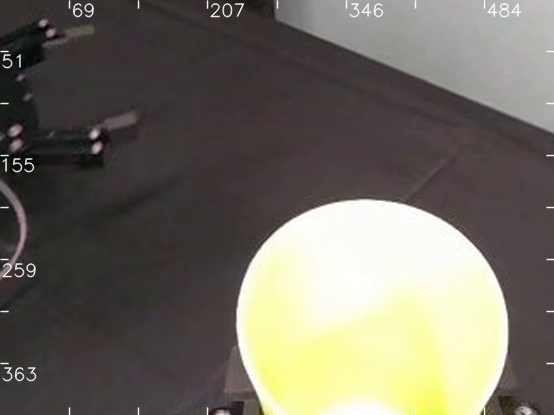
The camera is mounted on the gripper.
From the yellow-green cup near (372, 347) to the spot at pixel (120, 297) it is 28.4 cm.
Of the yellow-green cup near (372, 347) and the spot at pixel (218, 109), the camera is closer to the yellow-green cup near (372, 347).
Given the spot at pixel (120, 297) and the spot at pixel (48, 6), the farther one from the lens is the spot at pixel (48, 6).
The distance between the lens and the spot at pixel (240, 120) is 57.7 cm.
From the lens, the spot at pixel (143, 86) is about 62.5 cm away.
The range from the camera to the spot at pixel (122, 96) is 61.5 cm.
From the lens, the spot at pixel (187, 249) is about 46.9 cm away.
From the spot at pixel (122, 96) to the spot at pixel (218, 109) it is 9.2 cm.
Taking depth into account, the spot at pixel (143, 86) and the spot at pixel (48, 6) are 22.3 cm apart.
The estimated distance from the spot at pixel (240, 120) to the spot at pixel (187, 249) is 15.2 cm.
